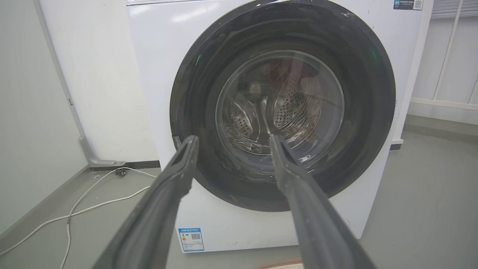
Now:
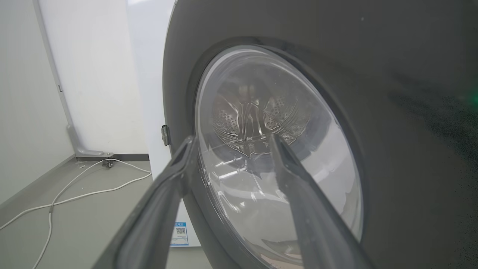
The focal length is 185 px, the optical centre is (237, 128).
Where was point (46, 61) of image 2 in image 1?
[55, 76]
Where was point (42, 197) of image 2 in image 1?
[59, 209]
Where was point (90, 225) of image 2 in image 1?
[107, 234]
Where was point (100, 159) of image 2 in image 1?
[113, 168]
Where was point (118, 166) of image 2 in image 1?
[131, 174]
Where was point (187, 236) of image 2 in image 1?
[202, 241]
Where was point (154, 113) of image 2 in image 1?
[163, 121]
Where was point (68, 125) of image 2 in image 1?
[80, 137]
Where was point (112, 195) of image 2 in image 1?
[127, 203]
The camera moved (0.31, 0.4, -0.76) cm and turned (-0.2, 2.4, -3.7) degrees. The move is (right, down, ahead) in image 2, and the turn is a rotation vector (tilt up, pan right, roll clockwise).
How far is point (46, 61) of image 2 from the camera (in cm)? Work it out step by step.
Same point in image 1: (55, 76)
Lens distortion: too large to triangulate
Estimated depth ≈ 85.8 cm
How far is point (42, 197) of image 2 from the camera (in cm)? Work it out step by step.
Same point in image 1: (59, 209)
Lens distortion: too large to triangulate
Estimated depth ≈ 81.4 cm
